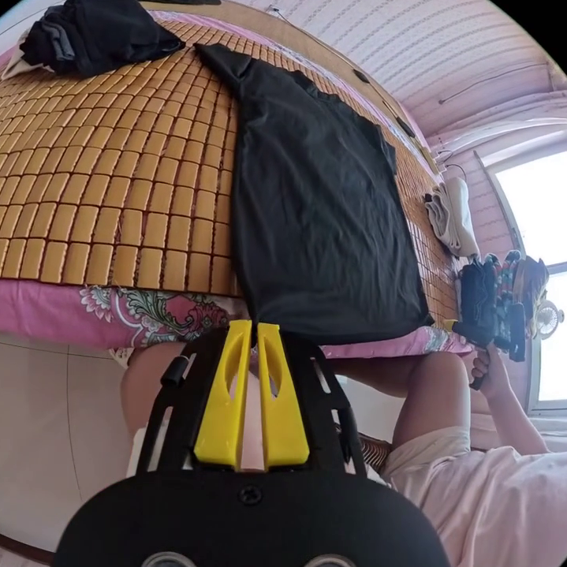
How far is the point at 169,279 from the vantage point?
20.6cm

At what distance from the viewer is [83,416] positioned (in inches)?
17.03

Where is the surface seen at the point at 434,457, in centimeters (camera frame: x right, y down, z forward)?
(32.0, 32.7, 29.3)

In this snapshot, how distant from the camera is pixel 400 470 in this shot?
11.98 inches

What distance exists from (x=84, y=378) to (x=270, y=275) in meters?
0.71

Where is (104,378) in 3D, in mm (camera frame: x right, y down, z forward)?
(-572, 283, 516)

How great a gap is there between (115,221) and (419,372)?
74.4cm

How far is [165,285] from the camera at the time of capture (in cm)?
20.2

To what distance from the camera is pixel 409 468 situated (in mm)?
293

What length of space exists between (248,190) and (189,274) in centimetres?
13.9

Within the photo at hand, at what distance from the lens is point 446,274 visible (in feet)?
2.48

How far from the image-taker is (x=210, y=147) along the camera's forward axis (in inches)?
10.88

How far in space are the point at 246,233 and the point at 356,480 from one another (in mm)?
258

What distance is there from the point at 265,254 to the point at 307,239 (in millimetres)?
78

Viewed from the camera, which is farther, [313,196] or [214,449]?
[313,196]

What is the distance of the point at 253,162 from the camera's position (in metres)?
0.30

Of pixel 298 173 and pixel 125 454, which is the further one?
pixel 125 454

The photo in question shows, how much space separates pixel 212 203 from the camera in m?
0.26

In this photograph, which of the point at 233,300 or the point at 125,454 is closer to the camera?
the point at 233,300

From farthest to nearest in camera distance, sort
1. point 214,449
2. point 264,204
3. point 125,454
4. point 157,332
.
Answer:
point 125,454, point 264,204, point 157,332, point 214,449

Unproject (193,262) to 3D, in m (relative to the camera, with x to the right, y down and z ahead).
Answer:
(-0.095, -0.025, 0.224)

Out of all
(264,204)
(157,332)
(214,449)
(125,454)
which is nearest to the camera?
(214,449)

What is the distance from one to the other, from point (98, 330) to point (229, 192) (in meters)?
0.23
